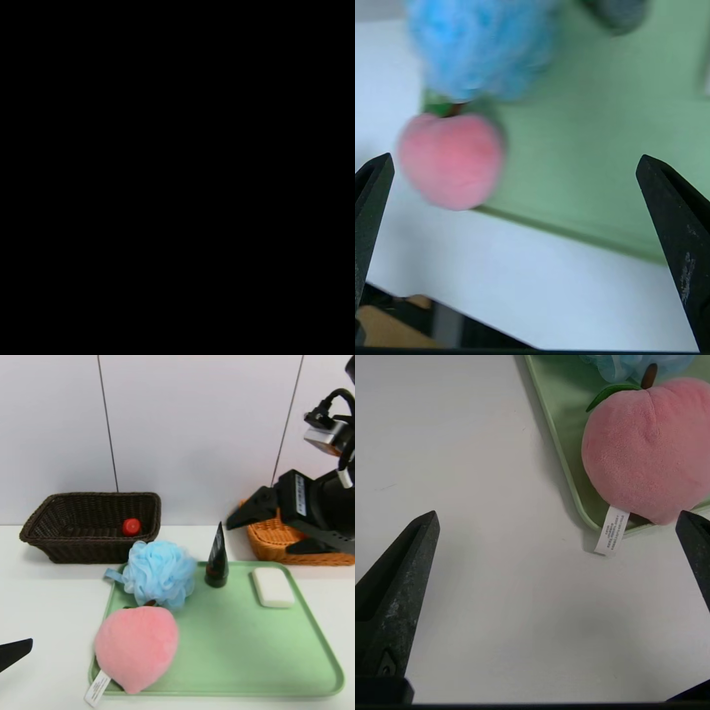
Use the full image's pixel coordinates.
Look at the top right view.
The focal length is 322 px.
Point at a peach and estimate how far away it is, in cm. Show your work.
Pixel: (449, 159)
Edges: (399, 161), (503, 163)
Apparent size = sqrt((503 - 399)^2 + (163 - 161)^2) = 104 px
True size ≈ 10.5 cm
Depth = focal length * true size / apparent size = 322 * 10.5 / 104 = 32.5 cm
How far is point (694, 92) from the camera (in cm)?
27.5
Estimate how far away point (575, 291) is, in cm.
33.7
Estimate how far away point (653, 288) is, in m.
0.300
